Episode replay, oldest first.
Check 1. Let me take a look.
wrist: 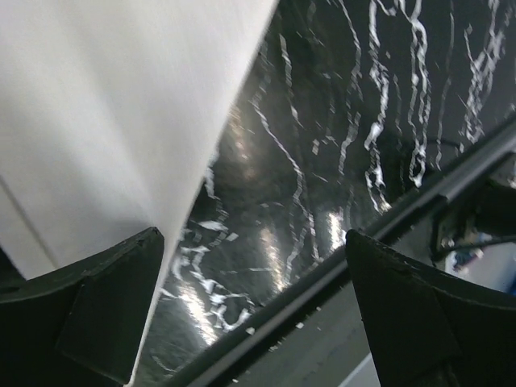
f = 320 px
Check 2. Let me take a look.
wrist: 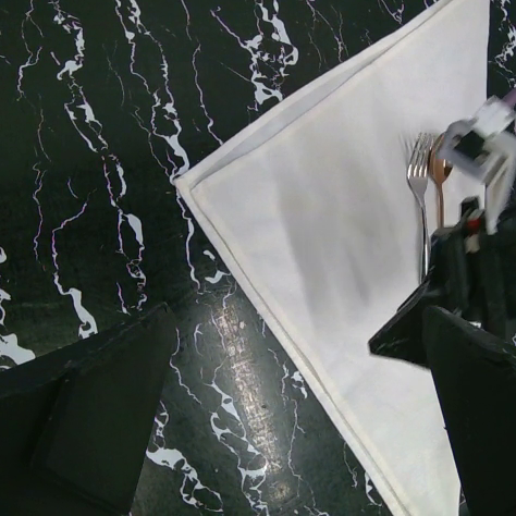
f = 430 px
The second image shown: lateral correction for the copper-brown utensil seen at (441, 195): Right 15 centimeters
